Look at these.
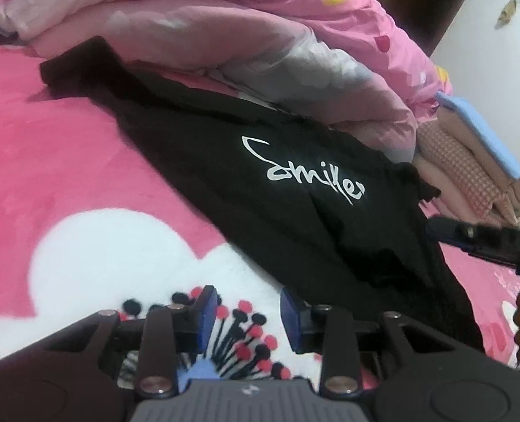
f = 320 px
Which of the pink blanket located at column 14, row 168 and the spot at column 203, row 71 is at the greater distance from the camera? The spot at column 203, row 71 lies farther out.
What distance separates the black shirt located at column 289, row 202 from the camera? 0.300 m, roughly.
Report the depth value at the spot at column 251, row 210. Close to 0.263 m.
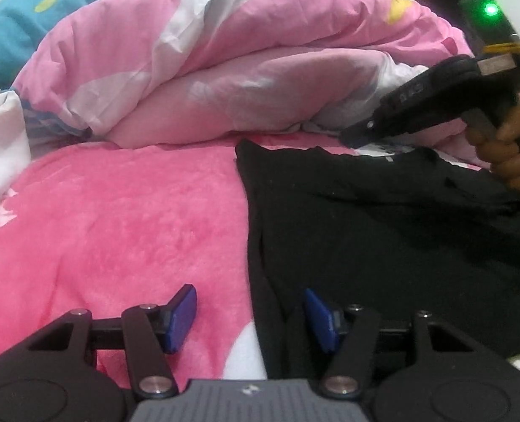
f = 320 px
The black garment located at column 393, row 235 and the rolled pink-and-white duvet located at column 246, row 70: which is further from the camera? The farther one is the rolled pink-and-white duvet.
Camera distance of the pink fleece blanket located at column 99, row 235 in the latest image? Estimated at 0.201 m.
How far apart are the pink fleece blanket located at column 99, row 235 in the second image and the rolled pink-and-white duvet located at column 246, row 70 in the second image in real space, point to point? Somewhere around 0.291 m.
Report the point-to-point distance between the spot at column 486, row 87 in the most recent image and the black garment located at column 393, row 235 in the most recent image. It's about 0.131 m.
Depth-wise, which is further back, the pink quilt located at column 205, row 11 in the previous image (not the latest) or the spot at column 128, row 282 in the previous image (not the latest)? The pink quilt located at column 205, row 11 in the previous image (not the latest), by depth.
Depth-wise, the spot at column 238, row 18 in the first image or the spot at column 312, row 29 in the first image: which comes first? The spot at column 238, row 18 in the first image, I think.
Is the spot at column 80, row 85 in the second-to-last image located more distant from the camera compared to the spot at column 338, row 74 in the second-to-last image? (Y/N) N.
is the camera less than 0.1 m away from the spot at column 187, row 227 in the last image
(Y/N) N.
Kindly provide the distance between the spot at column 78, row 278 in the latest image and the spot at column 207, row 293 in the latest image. Looks like 0.076 m.
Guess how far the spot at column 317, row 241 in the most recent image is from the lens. Roughly 0.213 m.
